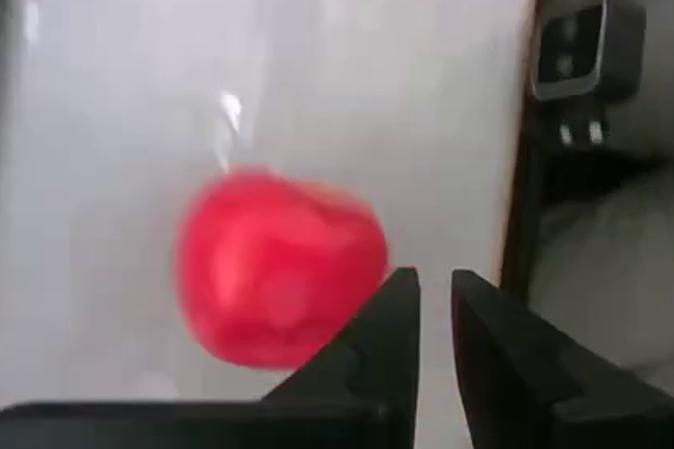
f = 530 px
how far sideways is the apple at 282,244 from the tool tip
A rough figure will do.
4 centimeters to the left
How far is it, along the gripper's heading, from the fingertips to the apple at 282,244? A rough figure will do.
about 6 centimeters
